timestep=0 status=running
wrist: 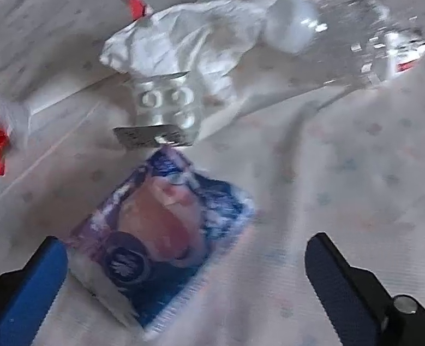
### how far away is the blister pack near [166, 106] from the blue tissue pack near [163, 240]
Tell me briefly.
roughly 3.2 in

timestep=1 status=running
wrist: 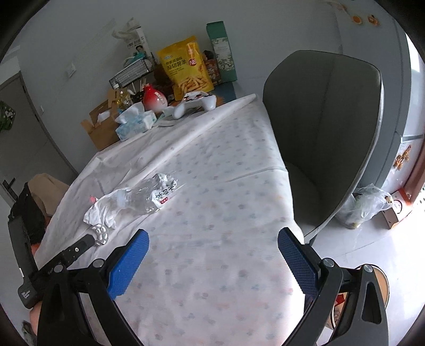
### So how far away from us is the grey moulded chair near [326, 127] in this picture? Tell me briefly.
15.1 in, roughly.

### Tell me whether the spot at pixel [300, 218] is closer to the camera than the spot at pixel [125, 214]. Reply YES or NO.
NO.

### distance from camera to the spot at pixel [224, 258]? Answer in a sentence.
The spot at pixel [224, 258] sits about 6.6 in away.

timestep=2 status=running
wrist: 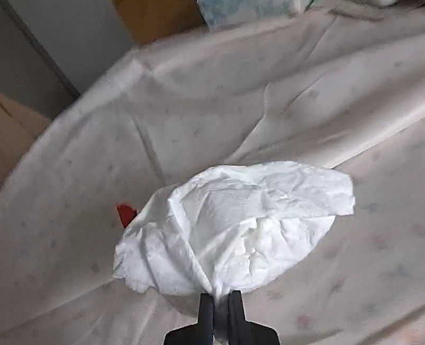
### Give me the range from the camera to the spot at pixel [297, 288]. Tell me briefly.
Estimated at 5.9 in.

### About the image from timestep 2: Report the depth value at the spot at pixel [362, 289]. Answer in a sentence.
That's 5.3 in.

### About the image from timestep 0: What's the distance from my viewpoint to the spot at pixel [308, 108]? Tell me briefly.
Around 7.1 in.

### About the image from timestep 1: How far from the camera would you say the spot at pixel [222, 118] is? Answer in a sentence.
It's 15.6 in away.

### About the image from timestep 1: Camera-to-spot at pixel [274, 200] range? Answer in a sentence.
Its depth is about 8.0 in.

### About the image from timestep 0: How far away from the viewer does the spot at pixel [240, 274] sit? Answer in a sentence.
It's roughly 5.5 in from the lens.

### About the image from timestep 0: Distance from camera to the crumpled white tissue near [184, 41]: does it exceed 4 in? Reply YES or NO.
YES.

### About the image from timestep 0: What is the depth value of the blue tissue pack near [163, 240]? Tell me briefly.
Somewhere near 5.2 in.

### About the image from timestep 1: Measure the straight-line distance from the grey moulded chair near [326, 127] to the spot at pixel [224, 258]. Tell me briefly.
Close to 18.4 in.

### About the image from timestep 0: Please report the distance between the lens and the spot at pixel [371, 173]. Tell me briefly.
6.0 in from the camera.

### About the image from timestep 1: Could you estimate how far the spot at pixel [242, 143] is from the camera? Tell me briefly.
Close to 12.2 in.

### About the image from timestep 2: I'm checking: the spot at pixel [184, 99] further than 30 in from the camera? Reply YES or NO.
NO.

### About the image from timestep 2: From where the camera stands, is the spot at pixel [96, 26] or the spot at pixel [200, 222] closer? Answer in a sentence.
The spot at pixel [200, 222] is the nearer one.

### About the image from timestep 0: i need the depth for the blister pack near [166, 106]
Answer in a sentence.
It's 7.1 in away.

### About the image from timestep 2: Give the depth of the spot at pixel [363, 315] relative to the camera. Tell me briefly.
Approximately 4.9 in.

